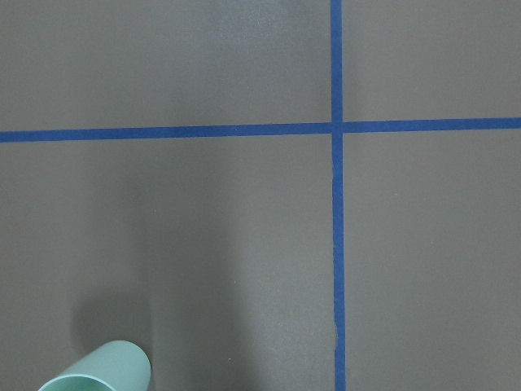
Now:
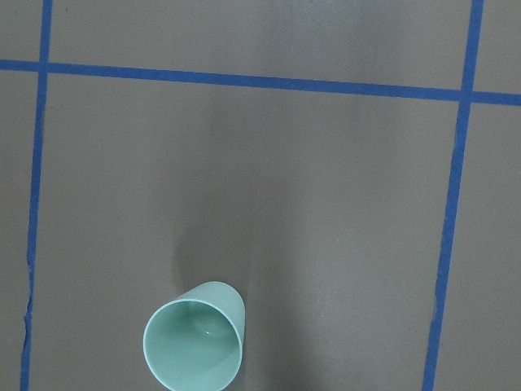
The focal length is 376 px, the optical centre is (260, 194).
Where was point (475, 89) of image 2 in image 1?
[344, 120]
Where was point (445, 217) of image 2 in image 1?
[334, 246]
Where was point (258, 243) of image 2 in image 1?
[156, 295]
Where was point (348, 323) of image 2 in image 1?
[256, 362]
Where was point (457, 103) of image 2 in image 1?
[329, 135]
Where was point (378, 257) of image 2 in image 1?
[276, 292]
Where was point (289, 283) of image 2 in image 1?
[192, 331]
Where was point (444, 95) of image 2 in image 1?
[316, 129]
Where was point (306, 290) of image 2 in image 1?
[210, 335]
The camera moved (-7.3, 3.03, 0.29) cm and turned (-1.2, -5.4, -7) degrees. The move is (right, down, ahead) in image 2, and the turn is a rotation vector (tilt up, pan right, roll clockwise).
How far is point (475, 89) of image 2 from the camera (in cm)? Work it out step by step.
Match in image 1: (344, 120)
Lens distortion: small
Without the rotation = (344, 120) rotated by (1.2, 5.4, 7) degrees = (392, 123)
Parallax in x = 392 - 475 = -83 px
Pixels from centre = 392 - 260 = 132 px
Depth = (focal length * move right - pixels from centre * move ahead) / parallax = (376 * (-7.3) - 132 * 0.29) / (-83) = (-2744.8 - 38.28) / (-83) = -2783.08 / (-83) = 33.5 cm
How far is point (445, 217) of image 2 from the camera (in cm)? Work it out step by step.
Match in image 1: (334, 246)
Lens distortion: small
Without the rotation = (334, 246) rotated by (1.2, 5.4, 7) degrees = (365, 250)
Parallax in x = 365 - 445 = -80 px
Pixels from centre = 365 - 260 = 105 px
Depth = (focal length * move right - pixels from centre * move ahead) / parallax = (376 * (-7.3) - 105 * 0.29) / (-80) = (-2744.8 - 30.45) / (-80) = -2775.25 / (-80) = 34.7 cm
